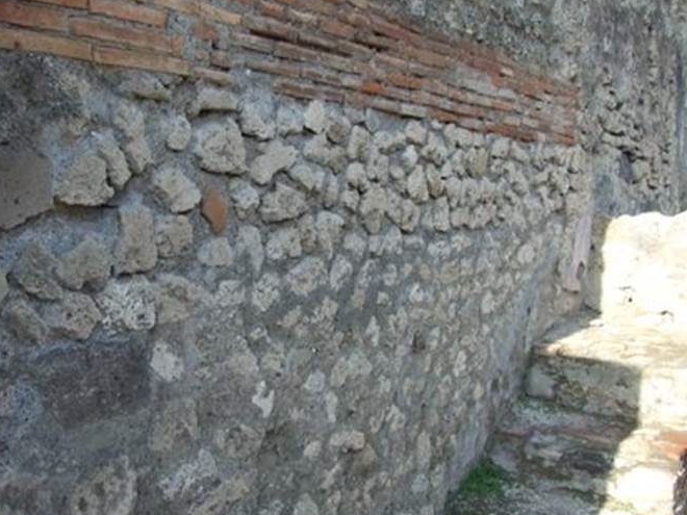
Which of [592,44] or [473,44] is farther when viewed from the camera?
[592,44]

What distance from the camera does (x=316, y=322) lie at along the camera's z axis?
8.54ft

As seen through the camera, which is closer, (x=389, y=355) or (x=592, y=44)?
(x=389, y=355)

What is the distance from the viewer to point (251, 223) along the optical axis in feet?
7.54

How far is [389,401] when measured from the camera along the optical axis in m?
3.08

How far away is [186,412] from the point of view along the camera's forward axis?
2.14 m

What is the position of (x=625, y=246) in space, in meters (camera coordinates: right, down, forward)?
(1.57, -0.06, 5.22)

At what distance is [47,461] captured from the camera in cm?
177

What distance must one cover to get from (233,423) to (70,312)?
2.13 feet

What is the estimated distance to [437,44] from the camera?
319 centimetres

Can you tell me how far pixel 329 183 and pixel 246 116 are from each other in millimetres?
441

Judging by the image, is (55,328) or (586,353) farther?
(586,353)

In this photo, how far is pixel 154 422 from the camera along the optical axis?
204 cm

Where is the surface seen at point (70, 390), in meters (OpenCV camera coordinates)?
(-0.55, 0.27, 1.81)

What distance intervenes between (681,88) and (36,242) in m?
6.62

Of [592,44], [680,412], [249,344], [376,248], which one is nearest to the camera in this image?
[249,344]

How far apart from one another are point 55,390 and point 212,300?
504mm

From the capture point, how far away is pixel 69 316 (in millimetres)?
1791

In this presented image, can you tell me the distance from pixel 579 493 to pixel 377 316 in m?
1.46

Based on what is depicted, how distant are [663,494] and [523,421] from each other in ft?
2.42

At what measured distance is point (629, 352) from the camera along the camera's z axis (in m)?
4.55

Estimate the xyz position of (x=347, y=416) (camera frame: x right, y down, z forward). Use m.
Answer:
(0.01, 0.49, 2.81)

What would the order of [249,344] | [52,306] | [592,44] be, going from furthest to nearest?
[592,44], [249,344], [52,306]
